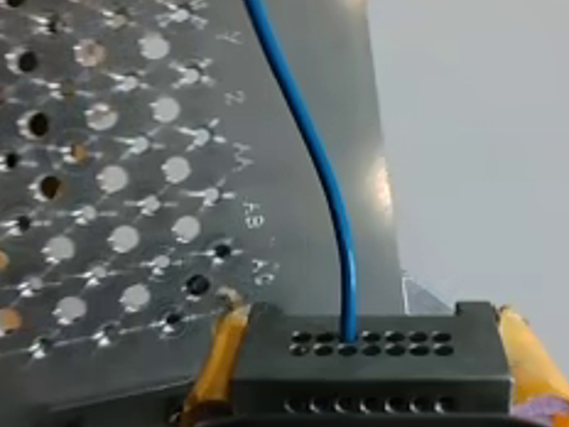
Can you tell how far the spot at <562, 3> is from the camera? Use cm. approximately 27.4 centimetres
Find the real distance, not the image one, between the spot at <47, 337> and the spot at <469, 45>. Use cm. approximately 17.9 centimetres
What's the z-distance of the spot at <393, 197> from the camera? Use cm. approximately 27.9 centimetres
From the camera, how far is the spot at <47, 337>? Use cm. approximately 24.7 centimetres
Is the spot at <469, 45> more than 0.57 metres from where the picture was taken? nope
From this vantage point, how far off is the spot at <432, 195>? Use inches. approximately 11.0 inches
